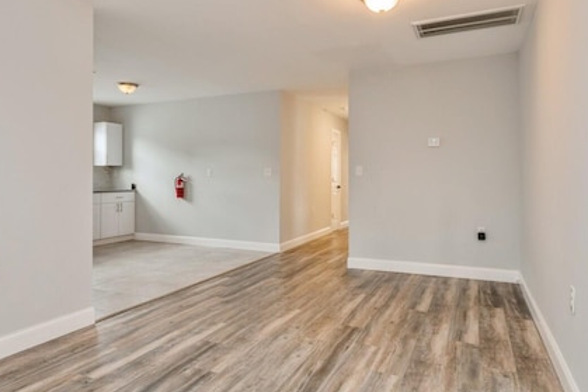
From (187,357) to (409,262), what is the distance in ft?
10.0

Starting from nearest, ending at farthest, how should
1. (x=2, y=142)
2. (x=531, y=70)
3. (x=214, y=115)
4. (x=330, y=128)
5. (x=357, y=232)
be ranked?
(x=2, y=142), (x=531, y=70), (x=357, y=232), (x=214, y=115), (x=330, y=128)

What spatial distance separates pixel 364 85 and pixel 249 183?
2.30 m

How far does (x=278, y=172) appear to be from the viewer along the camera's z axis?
19.9 ft

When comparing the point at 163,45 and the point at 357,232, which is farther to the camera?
the point at 357,232

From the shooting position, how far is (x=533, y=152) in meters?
3.36

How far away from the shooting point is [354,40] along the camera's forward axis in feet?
12.8

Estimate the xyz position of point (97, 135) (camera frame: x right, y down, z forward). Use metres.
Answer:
(-3.41, -1.05, 6.88)

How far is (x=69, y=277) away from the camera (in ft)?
9.45

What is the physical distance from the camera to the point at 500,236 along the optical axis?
177 inches

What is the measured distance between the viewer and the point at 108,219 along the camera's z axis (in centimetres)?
660

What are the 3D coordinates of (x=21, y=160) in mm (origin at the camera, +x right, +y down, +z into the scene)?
(-1753, -227, 2533)

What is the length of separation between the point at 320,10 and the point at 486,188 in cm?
268

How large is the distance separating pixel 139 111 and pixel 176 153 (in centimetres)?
112

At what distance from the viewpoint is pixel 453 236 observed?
4.67 meters

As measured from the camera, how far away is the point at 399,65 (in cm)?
475

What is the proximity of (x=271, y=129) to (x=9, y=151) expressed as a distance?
3.94m

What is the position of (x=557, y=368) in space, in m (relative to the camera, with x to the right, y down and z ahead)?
(1.44, 0.94, 2.39)

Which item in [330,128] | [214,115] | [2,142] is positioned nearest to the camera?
[2,142]

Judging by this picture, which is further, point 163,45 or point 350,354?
point 163,45

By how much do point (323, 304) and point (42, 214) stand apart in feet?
7.60

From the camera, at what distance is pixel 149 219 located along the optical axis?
7020mm
